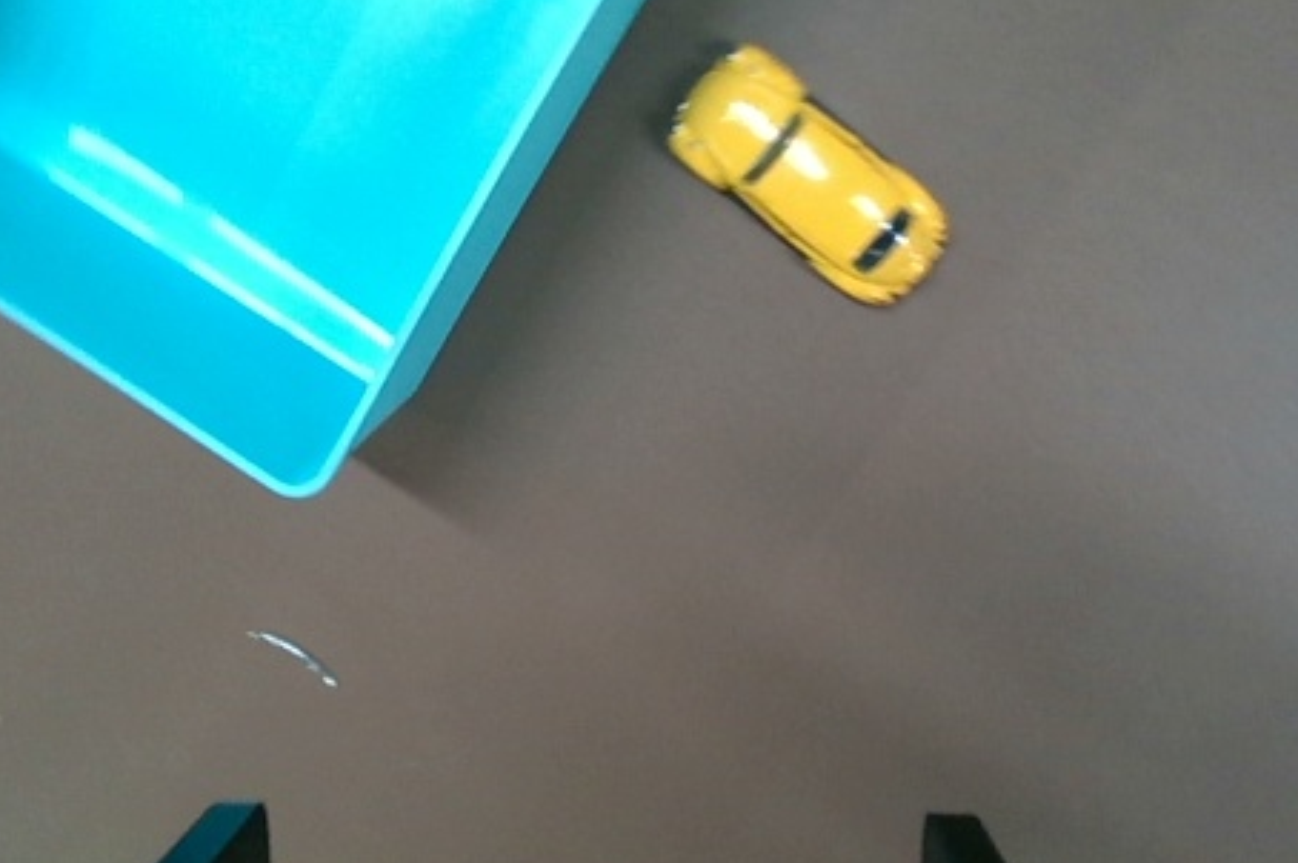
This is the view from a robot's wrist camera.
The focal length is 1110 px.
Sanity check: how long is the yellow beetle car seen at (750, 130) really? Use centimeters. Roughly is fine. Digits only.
10
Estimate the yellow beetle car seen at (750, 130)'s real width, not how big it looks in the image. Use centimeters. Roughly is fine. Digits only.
4
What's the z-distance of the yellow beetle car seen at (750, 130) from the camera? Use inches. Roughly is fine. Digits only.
15
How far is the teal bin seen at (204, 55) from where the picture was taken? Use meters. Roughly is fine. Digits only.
0.43
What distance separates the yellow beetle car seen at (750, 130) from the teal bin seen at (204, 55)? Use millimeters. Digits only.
216
